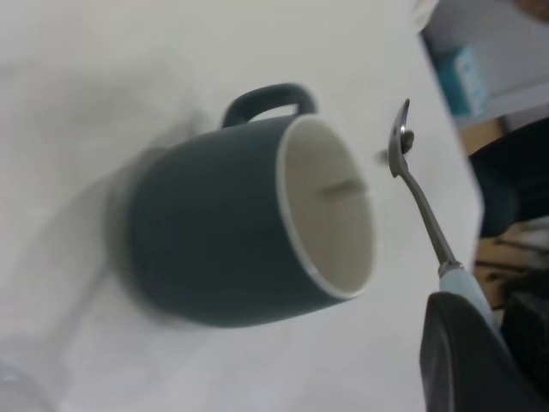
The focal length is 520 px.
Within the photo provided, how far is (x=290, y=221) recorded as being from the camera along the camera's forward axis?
8.03 inches

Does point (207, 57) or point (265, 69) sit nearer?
point (207, 57)

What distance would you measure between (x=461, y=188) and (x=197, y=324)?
0.602 metres

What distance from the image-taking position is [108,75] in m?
0.266

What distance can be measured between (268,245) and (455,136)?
68.7 centimetres

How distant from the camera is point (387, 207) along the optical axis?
1.739 feet

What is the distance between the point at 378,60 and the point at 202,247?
45.7 cm

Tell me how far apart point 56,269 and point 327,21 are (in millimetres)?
384

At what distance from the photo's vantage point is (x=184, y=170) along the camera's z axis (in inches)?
8.74

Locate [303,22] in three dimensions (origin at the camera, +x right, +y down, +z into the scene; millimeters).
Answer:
(20, -167, 464)

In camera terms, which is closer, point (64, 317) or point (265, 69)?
point (64, 317)

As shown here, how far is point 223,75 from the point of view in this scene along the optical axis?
34.8 centimetres

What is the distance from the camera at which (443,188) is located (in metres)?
0.703

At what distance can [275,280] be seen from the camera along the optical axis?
0.206m

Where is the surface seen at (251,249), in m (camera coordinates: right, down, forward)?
(-0.011, 0.014, 0.203)

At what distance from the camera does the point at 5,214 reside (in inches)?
8.15

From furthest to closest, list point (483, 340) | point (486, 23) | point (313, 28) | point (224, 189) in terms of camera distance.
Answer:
point (486, 23) > point (313, 28) > point (224, 189) > point (483, 340)

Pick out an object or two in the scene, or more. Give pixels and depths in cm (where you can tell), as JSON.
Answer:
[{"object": "grey cup", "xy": [232, 240], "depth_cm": 20.6}, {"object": "blue spoon", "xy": [420, 198]}]
